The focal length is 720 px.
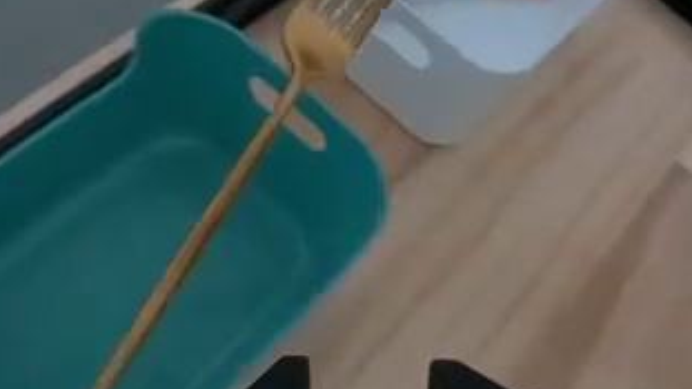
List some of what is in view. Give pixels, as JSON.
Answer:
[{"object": "gold fork", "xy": [208, 221]}, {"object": "white bin", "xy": [488, 56]}]

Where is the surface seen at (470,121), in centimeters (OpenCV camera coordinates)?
(6.8, -3.9, 40.8)

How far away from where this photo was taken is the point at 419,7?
47.3 centimetres

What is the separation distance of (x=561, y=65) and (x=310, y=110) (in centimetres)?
23.0

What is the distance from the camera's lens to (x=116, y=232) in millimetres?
352

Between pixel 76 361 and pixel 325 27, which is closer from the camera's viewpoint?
pixel 325 27

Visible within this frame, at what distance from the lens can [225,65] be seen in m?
0.34

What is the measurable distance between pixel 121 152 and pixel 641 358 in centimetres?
30.1

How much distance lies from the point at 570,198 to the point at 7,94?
3.781 ft

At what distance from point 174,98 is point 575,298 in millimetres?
243

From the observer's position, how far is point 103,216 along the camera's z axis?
353 millimetres

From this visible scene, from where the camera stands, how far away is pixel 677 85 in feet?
1.67

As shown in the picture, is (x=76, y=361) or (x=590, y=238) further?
(x=590, y=238)

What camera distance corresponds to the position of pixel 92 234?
1.141ft

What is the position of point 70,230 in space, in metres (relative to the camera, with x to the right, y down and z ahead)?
(-0.134, 0.018, 0.345)

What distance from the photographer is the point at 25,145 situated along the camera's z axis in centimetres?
31.2

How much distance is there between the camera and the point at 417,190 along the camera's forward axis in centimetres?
41.4

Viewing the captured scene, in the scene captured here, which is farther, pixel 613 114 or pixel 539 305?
pixel 613 114
